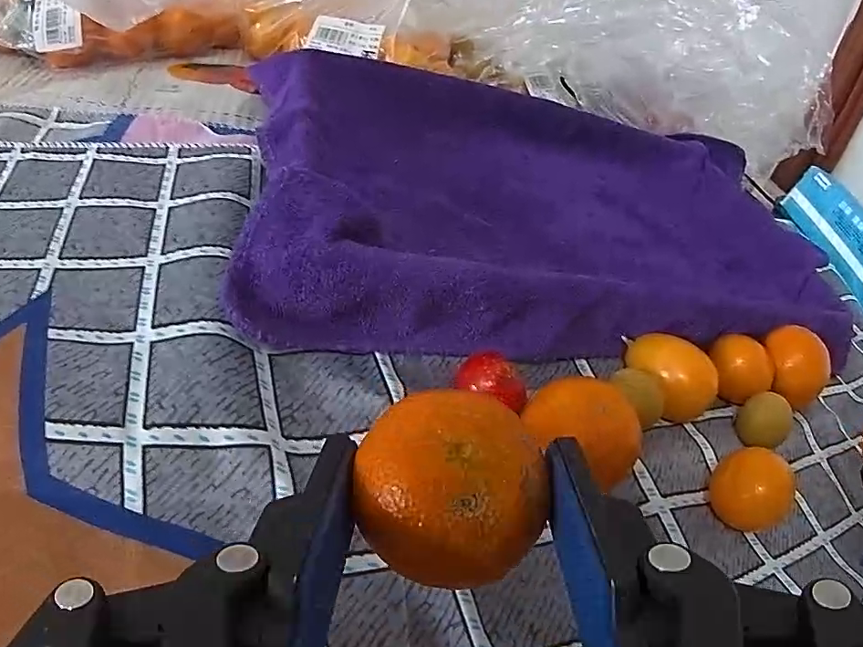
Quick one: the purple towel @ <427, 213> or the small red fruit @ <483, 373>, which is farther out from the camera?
The purple towel is further away.
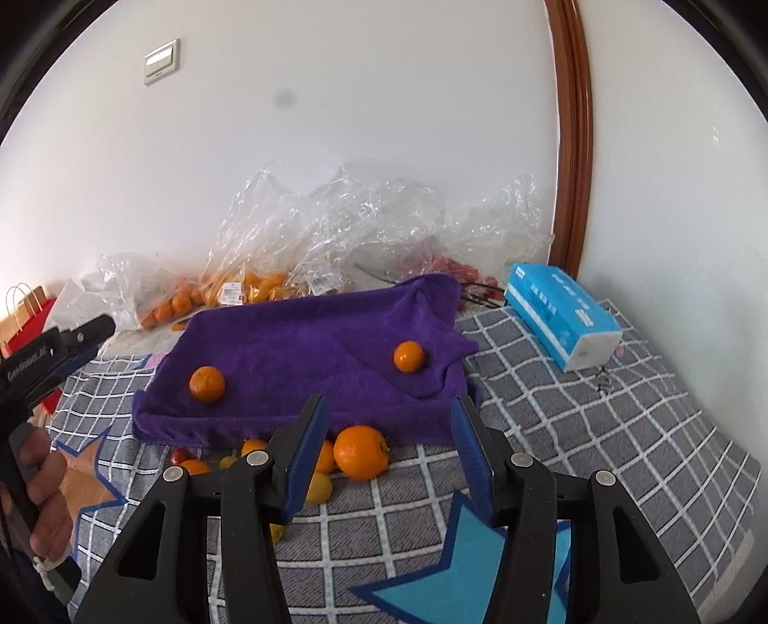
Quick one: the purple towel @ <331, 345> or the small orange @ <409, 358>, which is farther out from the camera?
The purple towel is further away.
